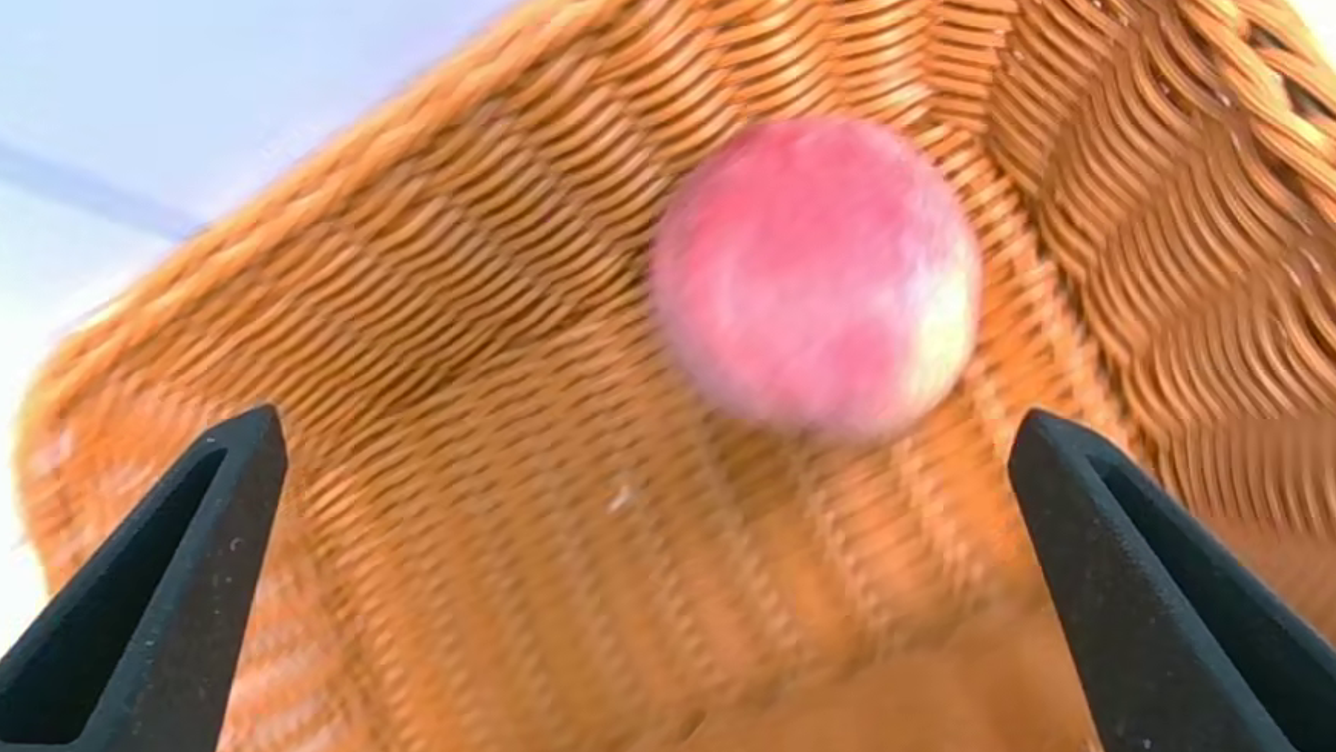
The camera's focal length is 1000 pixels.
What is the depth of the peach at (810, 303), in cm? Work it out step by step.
True span ≈ 7.0 cm
Edge pixels: (787, 430), (845, 116)
Span in the image = √((845 − 787)² + (430 − 116)²) = 319 px
Depth = focal length × true span ÷ span in the image = 1000 × 7.0 ÷ 319 = 21.9 cm
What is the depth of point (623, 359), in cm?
29.4
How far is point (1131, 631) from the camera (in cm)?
9.9
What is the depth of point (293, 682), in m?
0.298
